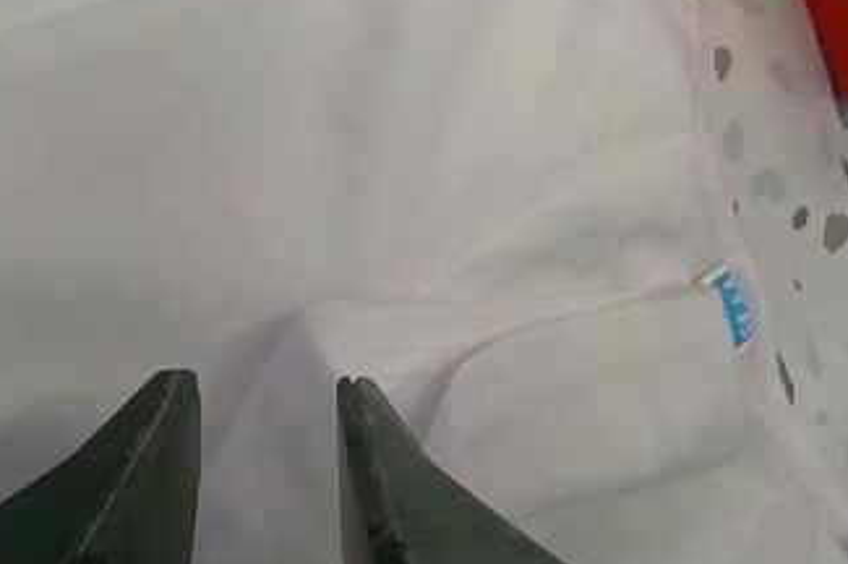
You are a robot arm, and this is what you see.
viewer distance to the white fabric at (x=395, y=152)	8.7 inches
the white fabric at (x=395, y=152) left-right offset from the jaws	1.0 inches to the right
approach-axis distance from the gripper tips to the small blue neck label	3.7 inches
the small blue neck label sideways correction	4.7 inches to the right
